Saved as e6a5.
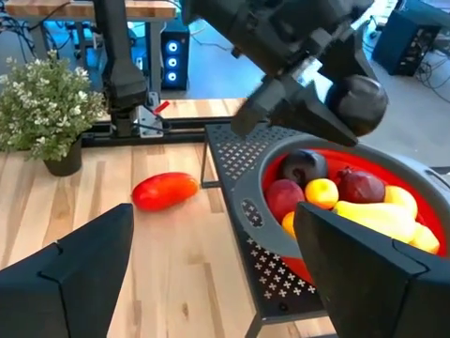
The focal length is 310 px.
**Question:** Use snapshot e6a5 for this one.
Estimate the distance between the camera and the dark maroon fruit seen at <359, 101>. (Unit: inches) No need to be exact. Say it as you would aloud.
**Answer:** Ten inches

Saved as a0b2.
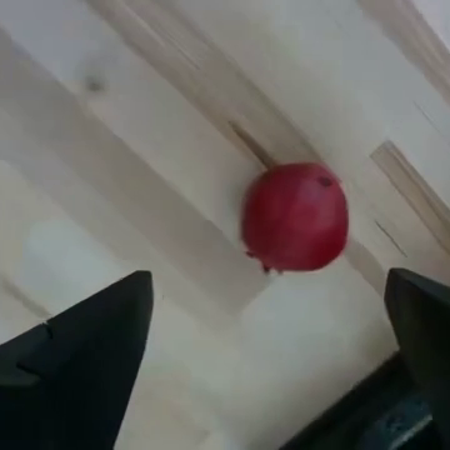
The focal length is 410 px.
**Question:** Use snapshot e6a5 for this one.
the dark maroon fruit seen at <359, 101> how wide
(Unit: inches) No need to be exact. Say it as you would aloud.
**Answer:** Two inches

